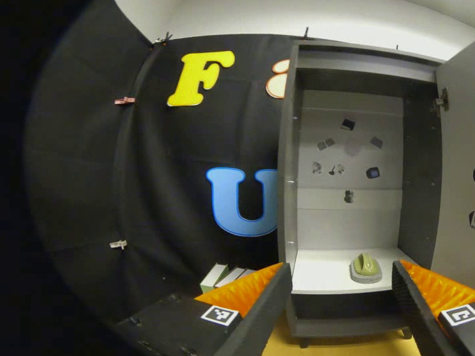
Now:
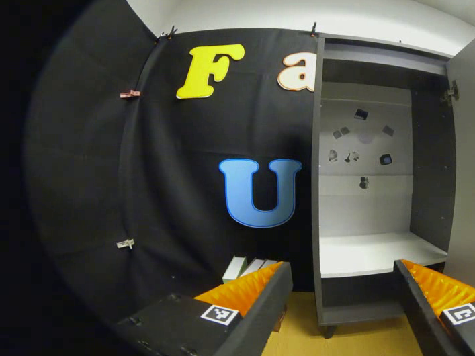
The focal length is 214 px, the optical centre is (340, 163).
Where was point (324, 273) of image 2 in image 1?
[295, 289]
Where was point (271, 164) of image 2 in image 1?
[257, 174]
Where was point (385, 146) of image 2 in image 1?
[373, 159]
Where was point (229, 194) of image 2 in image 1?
[216, 202]
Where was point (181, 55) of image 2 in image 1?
[174, 62]
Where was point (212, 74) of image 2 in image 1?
[202, 82]
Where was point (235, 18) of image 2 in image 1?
[229, 23]
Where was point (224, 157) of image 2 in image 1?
[211, 165]
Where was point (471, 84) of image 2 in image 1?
[465, 94]
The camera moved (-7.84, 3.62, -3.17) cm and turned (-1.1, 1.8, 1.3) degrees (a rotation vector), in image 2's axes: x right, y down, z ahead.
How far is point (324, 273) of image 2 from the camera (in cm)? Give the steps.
Same point in image 1: (295, 289)
Lens distortion: too large to triangulate
Depth ≈ 43.4 cm
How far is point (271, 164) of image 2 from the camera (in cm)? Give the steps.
Same point in image 1: (257, 174)
Lens distortion: too large to triangulate
Depth ≈ 84.3 cm
